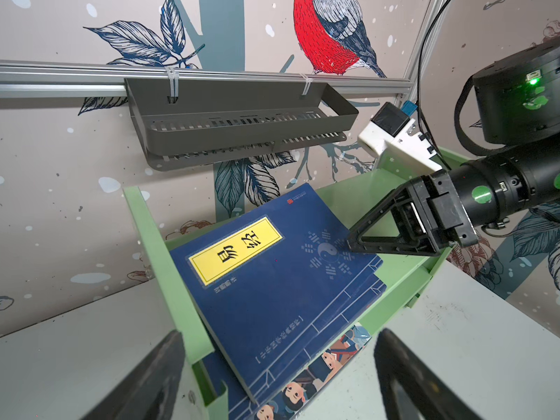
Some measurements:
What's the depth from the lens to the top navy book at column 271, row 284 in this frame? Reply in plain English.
Looking through the camera, the top navy book at column 271, row 284 is about 0.222m away.
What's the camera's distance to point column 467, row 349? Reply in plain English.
Measured from the camera, point column 467, row 349 is 0.533m away.
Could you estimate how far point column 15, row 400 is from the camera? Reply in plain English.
The range from the camera to point column 15, row 400 is 0.371m.
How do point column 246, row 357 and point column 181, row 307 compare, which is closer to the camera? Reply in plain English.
Of point column 181, row 307 and point column 246, row 357, the one nearer the lens is point column 181, row 307.
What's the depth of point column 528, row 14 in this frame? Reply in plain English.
From the lens, point column 528, row 14 is about 0.527m away.
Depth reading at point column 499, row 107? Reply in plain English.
The scene depth at point column 499, row 107 is 0.194m.
